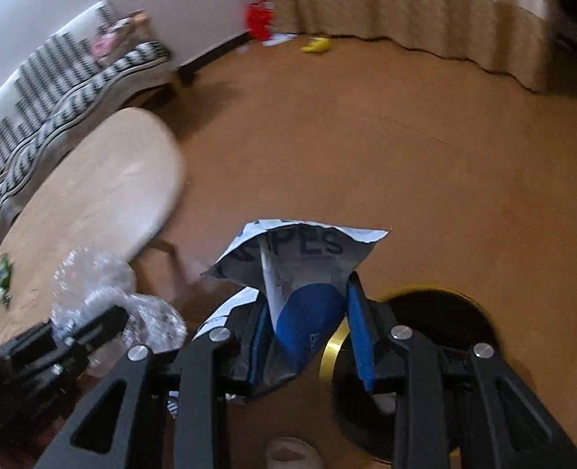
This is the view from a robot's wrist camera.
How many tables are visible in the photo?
One table
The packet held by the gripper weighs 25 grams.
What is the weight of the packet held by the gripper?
The packet held by the gripper weighs 25 grams.
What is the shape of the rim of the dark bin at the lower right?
Round, like a circle
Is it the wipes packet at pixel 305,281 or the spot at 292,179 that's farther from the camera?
The spot at 292,179 is deeper.
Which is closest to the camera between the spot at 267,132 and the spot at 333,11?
Going with the spot at 267,132.
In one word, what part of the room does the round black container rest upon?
Floor
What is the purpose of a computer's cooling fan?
A cooling fan moves air through a computer to carry heat away from its components.
